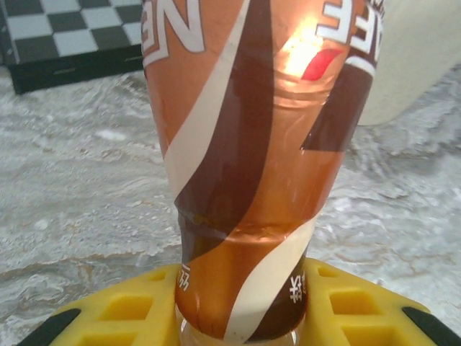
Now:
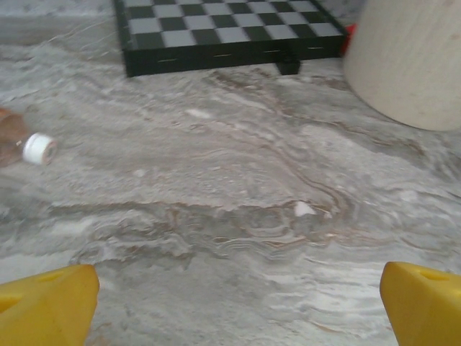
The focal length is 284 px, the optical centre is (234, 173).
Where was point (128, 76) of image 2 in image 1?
[18, 93]
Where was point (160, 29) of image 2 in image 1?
[50, 31]
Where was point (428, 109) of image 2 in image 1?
hidden
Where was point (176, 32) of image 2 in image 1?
[71, 33]
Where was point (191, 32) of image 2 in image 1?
[91, 32]
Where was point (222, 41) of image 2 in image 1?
[130, 41]
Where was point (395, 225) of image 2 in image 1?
[329, 241]
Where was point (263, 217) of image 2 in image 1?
hidden
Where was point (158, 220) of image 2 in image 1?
[70, 283]
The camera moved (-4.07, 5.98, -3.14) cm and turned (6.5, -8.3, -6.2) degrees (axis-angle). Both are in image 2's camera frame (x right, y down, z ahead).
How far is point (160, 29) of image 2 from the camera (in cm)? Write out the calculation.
Same point in image 1: (50, 31)
Lens distortion: small
With the camera's turn undone = (50, 31) rotated by (-6.5, 8.3, 6.2) degrees = (123, 63)
Disparity in x = 123 − 160 = -37 px
Pixels from centre = 123 − 234 = -111 px
Depth = (focal length × move right − pixels from centre × move ahead) / disparity = (284 × (-4.07) − (-111) × (-3.14)) / (-37) = (-1155.88 − 348.54) / (-37) = -1504.42 / (-37) = 40.7 cm
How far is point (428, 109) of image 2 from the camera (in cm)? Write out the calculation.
Same point in image 1: hidden, so can't triangulate
Estimated depth ≈ 36.9 cm
